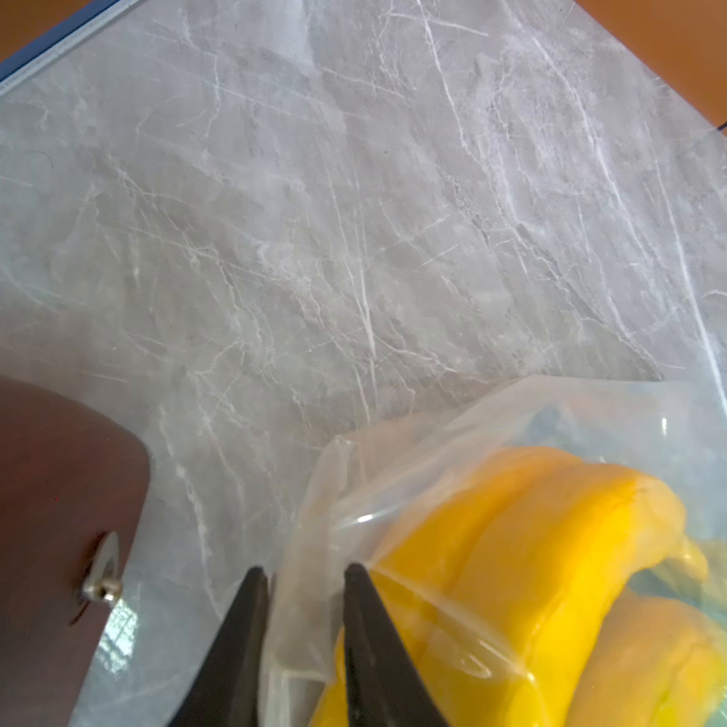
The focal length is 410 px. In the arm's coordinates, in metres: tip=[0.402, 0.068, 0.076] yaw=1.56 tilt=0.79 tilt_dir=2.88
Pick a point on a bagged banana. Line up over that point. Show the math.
Bagged banana: at (504, 579)
Going straight down, the gripper lands at: (271, 549)
Offset right in the picture ≈ 0.054 m
Offset up in the picture ≈ -0.001 m
Picture right, in the arm's axes = (cos(yaw), sin(yaw)) = (cos(1.56), sin(1.56)) = (0.011, 1.000)
Picture up, in the arm's axes = (-sin(yaw), cos(yaw)) = (-1.000, 0.011)
Move = offset right × picture right + offset up × picture up = 0.054 × (0.011, 1.000) + (-0.001) × (-1.000, 0.011) = (0.002, 0.054) m
Goal = tip + move = (0.402, 0.068) + (0.002, 0.054) = (0.404, 0.122) m
Length of the move = √(0.002² + 0.054²) = 0.054 m
Lined up before moving (within 0.02 m)? 0.054 ≥ 0.02, so no
